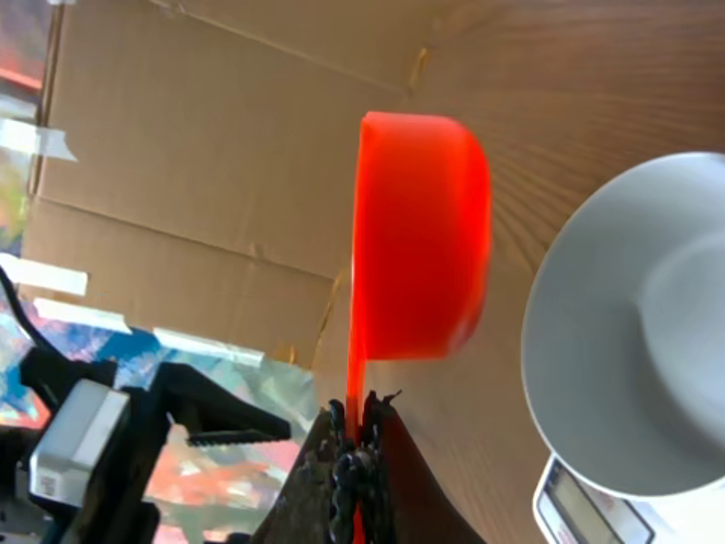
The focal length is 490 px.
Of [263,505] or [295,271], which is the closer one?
[295,271]

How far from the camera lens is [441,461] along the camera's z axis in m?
0.434

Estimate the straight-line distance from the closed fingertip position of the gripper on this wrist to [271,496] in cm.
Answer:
121.7

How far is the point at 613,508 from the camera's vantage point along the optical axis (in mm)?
234

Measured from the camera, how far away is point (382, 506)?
0.062 m

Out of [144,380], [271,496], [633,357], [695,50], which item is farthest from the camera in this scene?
[271,496]

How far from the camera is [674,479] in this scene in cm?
16.4

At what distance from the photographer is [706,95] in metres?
0.275

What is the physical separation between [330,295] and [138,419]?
75.2cm

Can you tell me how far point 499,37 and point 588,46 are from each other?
0.203 metres

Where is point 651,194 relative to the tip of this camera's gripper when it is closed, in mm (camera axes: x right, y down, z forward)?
(115, -64, 97)

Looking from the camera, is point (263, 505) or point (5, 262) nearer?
point (5, 262)

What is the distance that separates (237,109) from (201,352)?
50.1 cm

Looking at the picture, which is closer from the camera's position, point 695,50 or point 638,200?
point 638,200

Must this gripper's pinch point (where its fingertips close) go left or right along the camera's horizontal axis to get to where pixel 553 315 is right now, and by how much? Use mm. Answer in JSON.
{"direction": "right", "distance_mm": 91}

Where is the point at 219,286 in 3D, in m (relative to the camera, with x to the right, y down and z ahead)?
(-0.288, 0.029, 0.975)

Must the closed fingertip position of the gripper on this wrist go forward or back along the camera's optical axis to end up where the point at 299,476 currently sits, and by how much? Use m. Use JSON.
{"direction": "back", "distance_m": 0.024}

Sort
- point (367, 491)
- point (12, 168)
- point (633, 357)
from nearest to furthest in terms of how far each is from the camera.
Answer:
point (367, 491)
point (633, 357)
point (12, 168)

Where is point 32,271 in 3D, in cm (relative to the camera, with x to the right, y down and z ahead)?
(-63.3, -0.2, 90.8)

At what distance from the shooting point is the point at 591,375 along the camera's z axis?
219mm

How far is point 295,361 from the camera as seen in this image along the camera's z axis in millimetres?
1061

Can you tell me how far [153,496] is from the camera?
1.137 m

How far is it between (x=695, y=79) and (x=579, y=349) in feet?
0.600

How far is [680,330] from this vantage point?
0.206m

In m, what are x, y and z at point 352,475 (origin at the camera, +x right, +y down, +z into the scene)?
(-0.002, 0.030, 0.071)

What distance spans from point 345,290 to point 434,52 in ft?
1.468

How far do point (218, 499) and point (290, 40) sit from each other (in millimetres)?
1026
